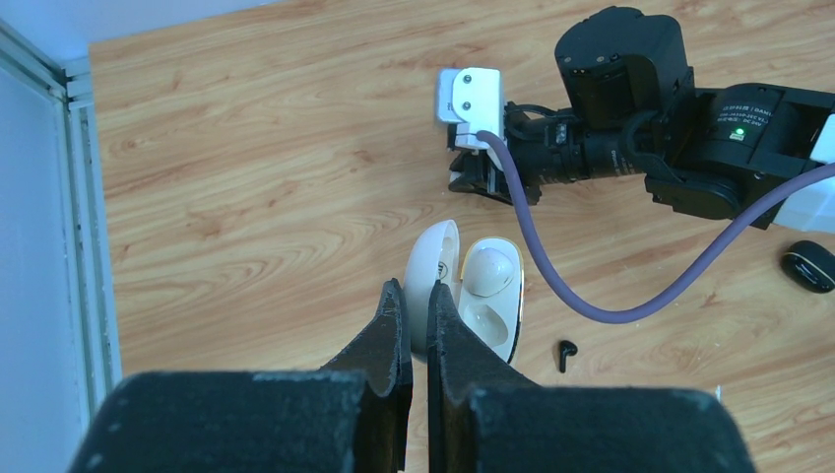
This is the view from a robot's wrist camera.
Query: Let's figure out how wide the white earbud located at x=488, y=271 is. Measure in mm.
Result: 17
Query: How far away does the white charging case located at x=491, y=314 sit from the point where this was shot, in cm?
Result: 14.8
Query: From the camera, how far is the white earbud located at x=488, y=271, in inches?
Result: 6.0
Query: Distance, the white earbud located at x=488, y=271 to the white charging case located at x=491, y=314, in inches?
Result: 0.6
